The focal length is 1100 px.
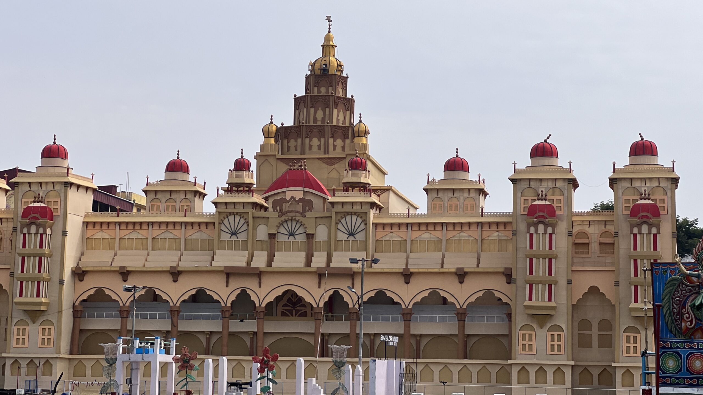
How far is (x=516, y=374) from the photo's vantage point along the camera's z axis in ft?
250

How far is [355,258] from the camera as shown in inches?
2830

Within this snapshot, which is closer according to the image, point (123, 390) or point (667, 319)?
point (667, 319)

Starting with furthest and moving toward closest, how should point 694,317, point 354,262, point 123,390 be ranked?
point 123,390
point 354,262
point 694,317

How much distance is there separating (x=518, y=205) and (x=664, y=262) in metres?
24.8

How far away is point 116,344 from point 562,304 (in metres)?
30.5

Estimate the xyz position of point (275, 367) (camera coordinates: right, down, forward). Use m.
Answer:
(-5.39, 12.05, 77.50)

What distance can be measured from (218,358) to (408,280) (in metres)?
14.9

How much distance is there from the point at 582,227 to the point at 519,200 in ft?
16.5

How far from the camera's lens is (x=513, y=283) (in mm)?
77562

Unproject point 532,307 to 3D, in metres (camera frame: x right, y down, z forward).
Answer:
(12.53, 7.64, 75.94)

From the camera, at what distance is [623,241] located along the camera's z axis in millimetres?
76188

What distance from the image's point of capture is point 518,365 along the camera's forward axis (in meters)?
76.3

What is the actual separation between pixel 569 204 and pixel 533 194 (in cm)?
274

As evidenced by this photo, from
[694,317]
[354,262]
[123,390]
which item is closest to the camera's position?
[694,317]

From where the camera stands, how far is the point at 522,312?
76875 millimetres

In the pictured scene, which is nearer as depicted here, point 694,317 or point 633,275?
point 694,317

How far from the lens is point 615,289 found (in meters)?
76.0

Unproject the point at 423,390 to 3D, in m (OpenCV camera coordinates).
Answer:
(5.12, 13.74, 77.81)

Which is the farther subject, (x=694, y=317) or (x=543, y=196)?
(x=543, y=196)

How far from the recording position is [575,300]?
77062mm

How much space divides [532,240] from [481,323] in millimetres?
7585

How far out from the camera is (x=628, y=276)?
75500mm
